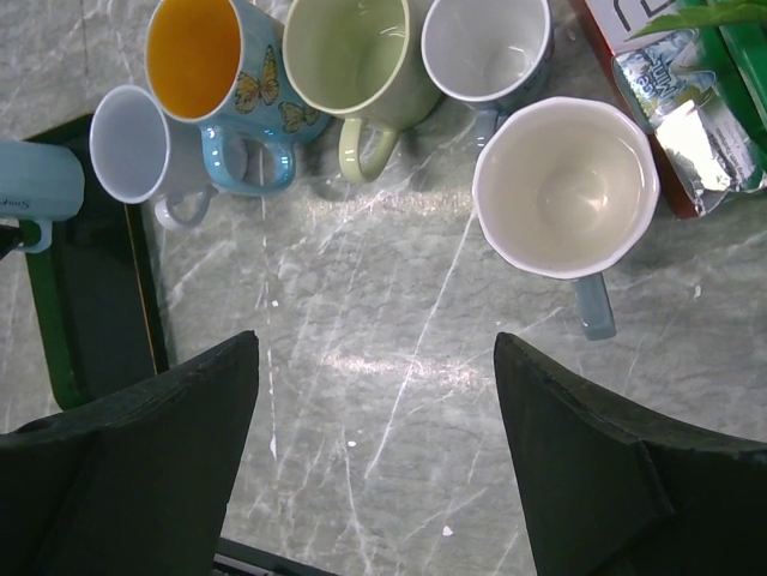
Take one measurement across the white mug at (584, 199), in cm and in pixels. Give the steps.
Physical size ≈ 7.8 cm
Opposite edges: (521, 269), (644, 134)
Apparent size = √((644 - 521)² + (269 - 134)²) = 183 px
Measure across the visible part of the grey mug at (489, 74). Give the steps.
Physical size ≈ 5.9 cm
Opposite edges: (429, 74), (539, 74)
Apparent size = 539 - 429 = 110 px
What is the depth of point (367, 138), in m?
0.371
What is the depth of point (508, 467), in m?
0.357
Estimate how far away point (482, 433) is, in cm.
36.3
